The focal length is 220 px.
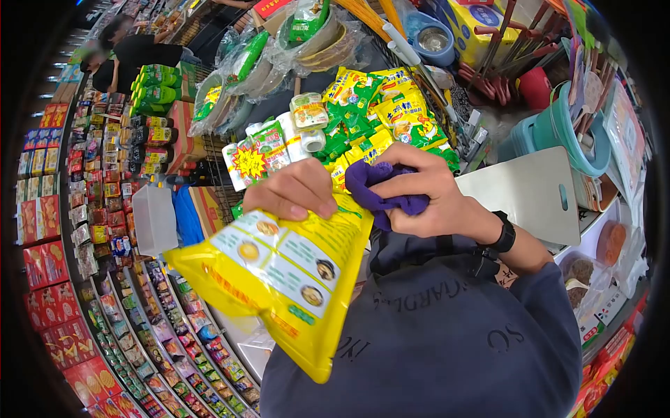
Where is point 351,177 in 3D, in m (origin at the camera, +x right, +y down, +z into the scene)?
(0.018, -0.032, 0.217)

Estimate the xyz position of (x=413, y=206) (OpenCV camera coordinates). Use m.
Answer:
(0.082, -0.003, 0.207)

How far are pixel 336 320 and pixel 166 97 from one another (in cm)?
109.1

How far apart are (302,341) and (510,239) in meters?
0.291

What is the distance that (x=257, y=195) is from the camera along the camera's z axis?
0.163 metres

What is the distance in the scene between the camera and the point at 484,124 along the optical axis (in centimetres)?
100.3

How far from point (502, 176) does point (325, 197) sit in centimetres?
87.8

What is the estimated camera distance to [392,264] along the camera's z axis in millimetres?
407

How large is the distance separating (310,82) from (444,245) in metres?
0.749

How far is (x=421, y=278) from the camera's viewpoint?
1.037 feet

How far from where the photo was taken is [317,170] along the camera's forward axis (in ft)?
0.630

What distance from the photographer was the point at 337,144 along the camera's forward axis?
2.227ft

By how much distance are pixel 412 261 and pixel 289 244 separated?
0.306m

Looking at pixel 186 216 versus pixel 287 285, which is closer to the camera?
pixel 287 285

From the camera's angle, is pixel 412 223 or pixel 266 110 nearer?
pixel 412 223

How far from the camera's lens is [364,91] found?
1.792 ft

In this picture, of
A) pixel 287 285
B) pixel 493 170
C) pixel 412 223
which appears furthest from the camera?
pixel 493 170

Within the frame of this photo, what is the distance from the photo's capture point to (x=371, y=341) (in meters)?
0.223

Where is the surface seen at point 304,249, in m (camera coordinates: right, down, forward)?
(-0.020, 0.028, 0.143)

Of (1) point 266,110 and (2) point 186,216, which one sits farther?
(1) point 266,110

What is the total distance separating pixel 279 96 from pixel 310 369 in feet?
2.976

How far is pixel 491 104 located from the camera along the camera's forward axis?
2.933ft

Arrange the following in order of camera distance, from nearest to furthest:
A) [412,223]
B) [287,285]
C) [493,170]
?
[287,285] < [412,223] < [493,170]
